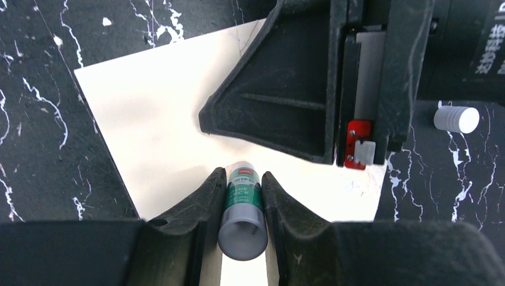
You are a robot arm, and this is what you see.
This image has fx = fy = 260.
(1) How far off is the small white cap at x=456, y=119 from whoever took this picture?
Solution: 193 mm
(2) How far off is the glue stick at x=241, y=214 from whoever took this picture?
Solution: 103 mm
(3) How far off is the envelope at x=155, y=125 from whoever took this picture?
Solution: 155 mm
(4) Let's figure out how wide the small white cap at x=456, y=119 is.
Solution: 20 mm
